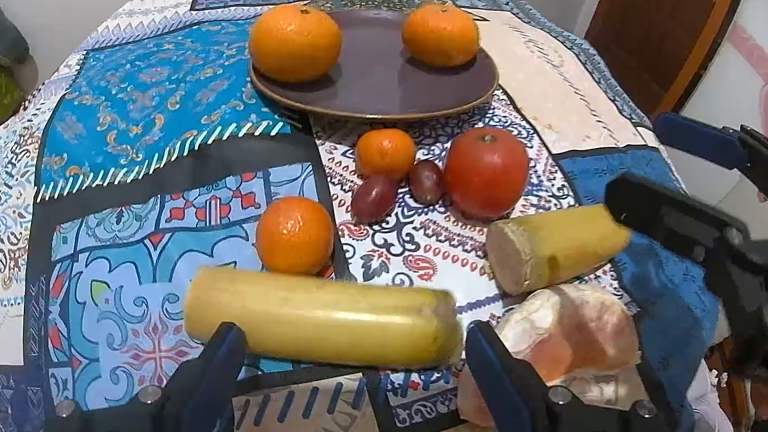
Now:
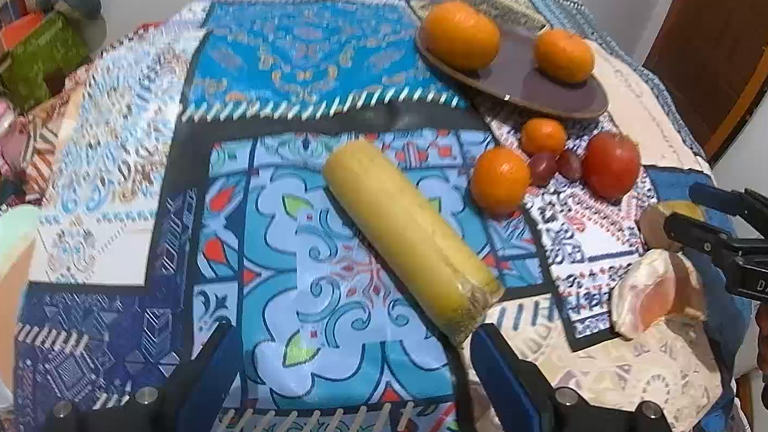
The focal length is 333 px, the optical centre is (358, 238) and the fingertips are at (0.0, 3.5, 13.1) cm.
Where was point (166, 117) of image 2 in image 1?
[26, 202]
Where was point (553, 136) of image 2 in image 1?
[389, 151]
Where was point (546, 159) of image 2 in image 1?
[379, 184]
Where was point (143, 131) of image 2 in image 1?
[11, 218]
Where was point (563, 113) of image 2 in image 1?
[420, 113]
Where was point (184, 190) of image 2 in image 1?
[38, 276]
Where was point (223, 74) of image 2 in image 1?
[65, 148]
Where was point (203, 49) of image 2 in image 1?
[52, 121]
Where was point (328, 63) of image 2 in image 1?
[158, 110]
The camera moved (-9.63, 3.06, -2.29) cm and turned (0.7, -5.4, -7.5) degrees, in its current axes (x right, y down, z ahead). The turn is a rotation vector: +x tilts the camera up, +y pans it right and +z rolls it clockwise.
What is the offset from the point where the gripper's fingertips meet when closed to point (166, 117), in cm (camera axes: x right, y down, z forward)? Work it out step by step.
Match in image 1: (26, 202)
Lens distortion: too large to triangulate
Estimated depth: about 20.6 cm
Right of the camera: about -14.3 cm
Down from the camera: about -9.0 cm
Offset = (right, down, depth) - fingertips = (-14.3, -9.0, 20.6) - (0.0, 3.5, 13.1) = (-14.3, -12.5, 7.5) cm
Would the fingertips close on that exact spot? no
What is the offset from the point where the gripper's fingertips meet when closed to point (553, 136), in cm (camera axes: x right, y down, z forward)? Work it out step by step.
Match in image 1: (389, 151)
Lens distortion: too large to triangulate
Estimated depth: about 19.4 cm
Right of the camera: about 13.5 cm
Down from the camera: about -7.1 cm
Offset = (right, down, depth) - fingertips = (13.5, -7.1, 19.4) - (0.0, 3.5, 13.1) = (13.5, -10.6, 6.3) cm
Would the fingertips close on that exact spot? no
